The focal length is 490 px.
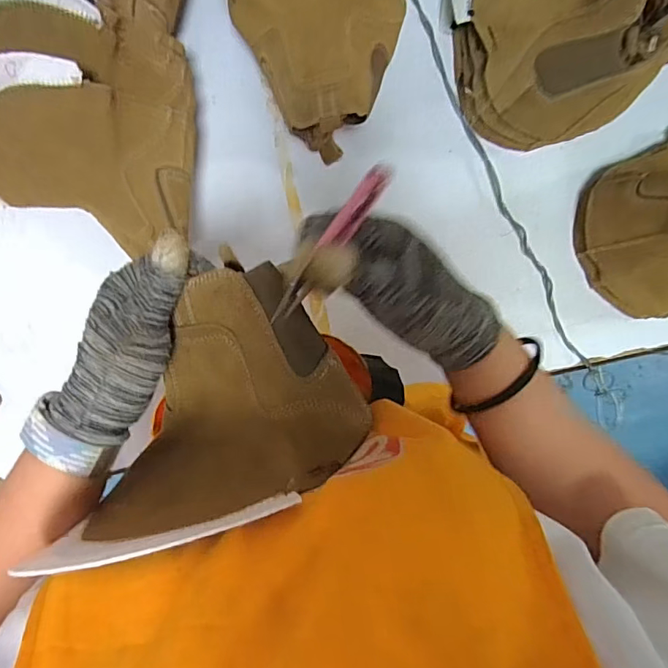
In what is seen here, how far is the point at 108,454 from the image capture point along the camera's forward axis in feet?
0.96

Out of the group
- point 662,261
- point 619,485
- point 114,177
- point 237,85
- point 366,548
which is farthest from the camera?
point 237,85

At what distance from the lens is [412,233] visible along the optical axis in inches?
12.70

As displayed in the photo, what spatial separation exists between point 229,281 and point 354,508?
6.13 inches

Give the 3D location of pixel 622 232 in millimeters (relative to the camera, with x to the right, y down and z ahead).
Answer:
(298, -103, 563)

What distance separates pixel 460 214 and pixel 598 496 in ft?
1.32

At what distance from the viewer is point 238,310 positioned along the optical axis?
0.30m

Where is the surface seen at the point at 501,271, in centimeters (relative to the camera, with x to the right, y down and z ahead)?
(20.1, -7.4, 63.5)

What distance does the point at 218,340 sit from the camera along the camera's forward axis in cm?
30.7

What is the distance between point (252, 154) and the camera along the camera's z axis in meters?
0.60

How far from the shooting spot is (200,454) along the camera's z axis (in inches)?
11.99

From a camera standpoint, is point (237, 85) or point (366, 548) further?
point (237, 85)

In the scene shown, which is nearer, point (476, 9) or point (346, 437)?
point (346, 437)

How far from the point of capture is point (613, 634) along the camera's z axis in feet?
0.61

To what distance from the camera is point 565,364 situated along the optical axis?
637 mm

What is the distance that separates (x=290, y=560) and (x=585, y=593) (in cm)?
12.0

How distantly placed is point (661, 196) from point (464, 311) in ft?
1.06

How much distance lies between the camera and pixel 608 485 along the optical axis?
316mm

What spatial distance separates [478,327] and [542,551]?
14.3 cm

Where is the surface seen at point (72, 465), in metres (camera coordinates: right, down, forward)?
(-0.161, 0.081, 0.276)

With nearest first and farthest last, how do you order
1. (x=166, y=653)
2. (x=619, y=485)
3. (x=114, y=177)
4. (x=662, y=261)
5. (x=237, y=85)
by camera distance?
1. (x=166, y=653)
2. (x=619, y=485)
3. (x=114, y=177)
4. (x=662, y=261)
5. (x=237, y=85)

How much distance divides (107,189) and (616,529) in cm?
50.9

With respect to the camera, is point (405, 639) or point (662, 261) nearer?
point (405, 639)
